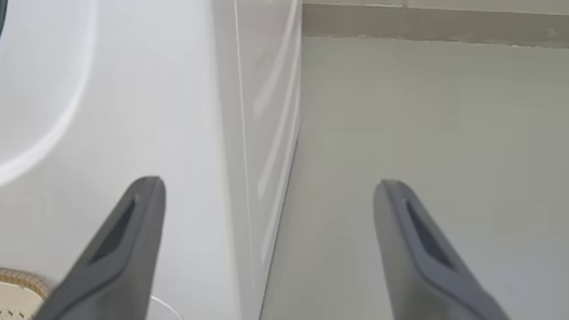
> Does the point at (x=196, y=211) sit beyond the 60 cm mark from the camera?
no
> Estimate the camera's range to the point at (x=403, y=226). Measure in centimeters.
9.5
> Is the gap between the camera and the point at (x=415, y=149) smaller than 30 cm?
no
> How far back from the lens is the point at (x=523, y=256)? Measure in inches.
25.4
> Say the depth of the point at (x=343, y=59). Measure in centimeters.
99.9
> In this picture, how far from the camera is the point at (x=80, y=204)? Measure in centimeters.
39.5
